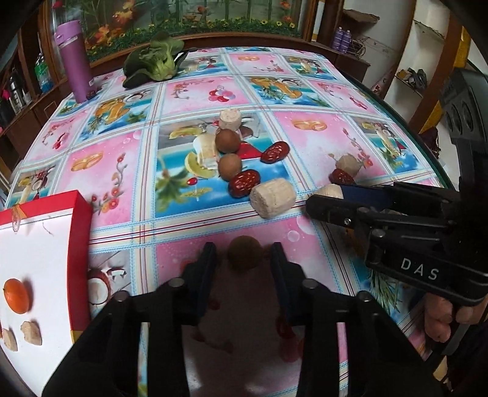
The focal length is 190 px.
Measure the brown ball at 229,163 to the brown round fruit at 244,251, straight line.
approximately 70mm
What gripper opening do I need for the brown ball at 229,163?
approximately 21mm
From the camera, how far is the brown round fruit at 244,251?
approximately 110mm
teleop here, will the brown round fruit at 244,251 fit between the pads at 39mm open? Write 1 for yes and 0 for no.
1
